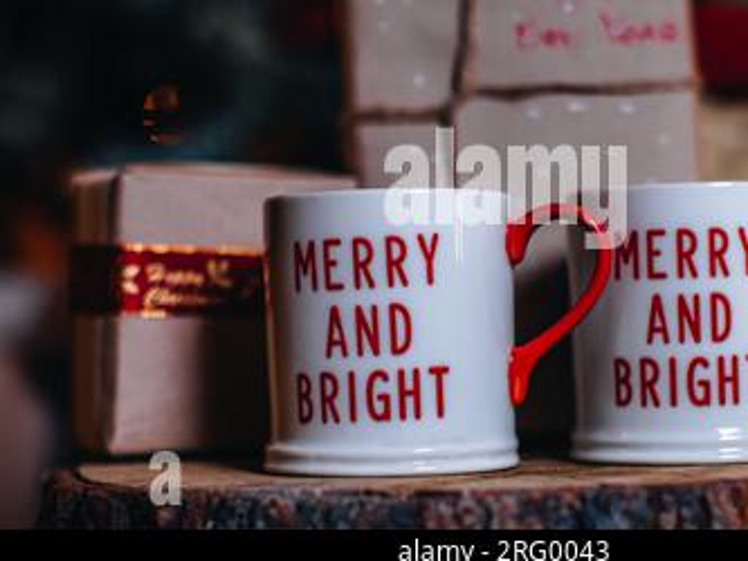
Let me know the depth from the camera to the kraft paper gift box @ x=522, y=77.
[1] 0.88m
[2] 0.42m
1

